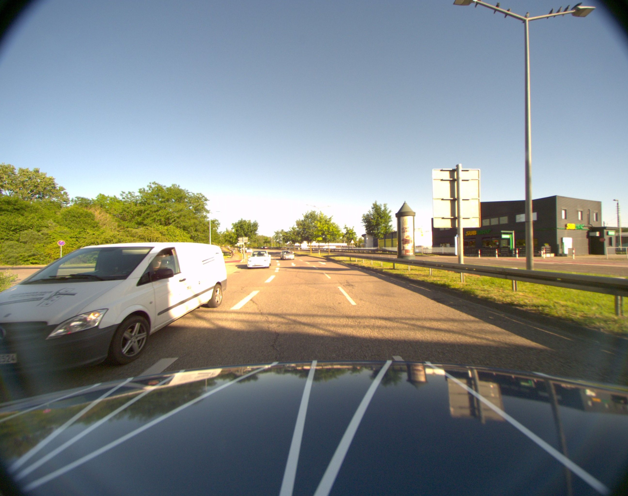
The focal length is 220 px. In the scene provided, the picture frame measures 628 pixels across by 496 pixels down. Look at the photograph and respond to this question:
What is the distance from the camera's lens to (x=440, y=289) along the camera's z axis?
7.68 metres

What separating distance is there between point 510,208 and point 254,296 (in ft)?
125

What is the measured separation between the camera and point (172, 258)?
466 cm

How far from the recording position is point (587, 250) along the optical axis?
29009mm

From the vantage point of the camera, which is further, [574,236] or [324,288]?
[574,236]

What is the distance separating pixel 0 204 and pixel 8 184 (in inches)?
1949

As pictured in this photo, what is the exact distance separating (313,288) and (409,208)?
13854mm

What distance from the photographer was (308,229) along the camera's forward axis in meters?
46.5

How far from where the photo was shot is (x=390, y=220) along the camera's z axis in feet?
138

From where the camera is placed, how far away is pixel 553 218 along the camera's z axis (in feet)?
88.2

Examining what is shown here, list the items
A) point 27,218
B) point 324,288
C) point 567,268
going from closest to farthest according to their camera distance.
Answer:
point 324,288
point 567,268
point 27,218

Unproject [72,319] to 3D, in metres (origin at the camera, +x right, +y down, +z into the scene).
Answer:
(-3.06, 0.87, 2.78)

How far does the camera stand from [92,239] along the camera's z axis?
98.3 ft

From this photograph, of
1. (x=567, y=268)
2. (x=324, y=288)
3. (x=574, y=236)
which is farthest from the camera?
(x=574, y=236)

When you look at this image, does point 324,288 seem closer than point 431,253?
Yes

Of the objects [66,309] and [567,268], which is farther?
[567,268]

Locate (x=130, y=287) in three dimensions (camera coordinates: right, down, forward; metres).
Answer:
(-2.90, 0.58, 3.46)

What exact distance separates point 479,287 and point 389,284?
334 cm

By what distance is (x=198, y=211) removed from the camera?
4753 cm

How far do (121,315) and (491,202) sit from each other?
43.0 metres

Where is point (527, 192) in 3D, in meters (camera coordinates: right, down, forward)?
(7.49, -2.03, 7.78)

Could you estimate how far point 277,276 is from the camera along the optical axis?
1472 centimetres

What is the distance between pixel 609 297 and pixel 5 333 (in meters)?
8.69
